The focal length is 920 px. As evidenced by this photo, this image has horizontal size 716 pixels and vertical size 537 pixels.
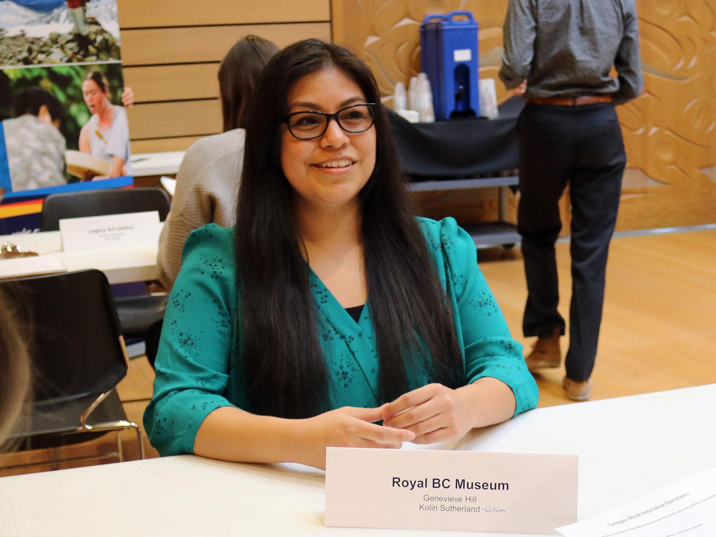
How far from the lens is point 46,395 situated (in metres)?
2.44

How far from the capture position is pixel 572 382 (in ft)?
11.2

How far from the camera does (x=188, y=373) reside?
4.81ft

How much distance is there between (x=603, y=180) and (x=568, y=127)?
25cm

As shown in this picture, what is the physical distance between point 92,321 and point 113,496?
1.16m

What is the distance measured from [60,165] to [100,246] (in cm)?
153

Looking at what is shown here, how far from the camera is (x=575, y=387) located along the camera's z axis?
3.40m

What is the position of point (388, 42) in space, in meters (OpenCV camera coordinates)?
(0.20, -1.43, 5.82)

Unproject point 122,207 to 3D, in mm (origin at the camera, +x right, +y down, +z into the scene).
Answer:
(-933, -243, 3733)

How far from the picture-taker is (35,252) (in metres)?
2.94

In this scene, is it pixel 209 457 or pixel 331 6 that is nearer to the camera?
pixel 209 457

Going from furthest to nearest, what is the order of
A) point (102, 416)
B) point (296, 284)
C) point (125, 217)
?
point (125, 217)
point (102, 416)
point (296, 284)

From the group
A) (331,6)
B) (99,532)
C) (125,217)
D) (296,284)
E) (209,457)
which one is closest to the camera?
(99,532)

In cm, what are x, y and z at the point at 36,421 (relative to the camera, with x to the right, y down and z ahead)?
(-81, 39, 239)

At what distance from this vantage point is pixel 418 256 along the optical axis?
1639mm

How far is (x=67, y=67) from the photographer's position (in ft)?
14.4

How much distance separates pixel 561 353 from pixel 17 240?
6.87 ft

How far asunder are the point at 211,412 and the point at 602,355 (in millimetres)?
2818

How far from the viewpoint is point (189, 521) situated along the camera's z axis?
3.58ft

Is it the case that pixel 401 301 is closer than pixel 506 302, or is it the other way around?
pixel 401 301

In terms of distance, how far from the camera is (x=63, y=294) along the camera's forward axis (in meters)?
2.18

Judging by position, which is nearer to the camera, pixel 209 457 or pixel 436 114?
pixel 209 457

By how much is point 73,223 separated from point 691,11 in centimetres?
489
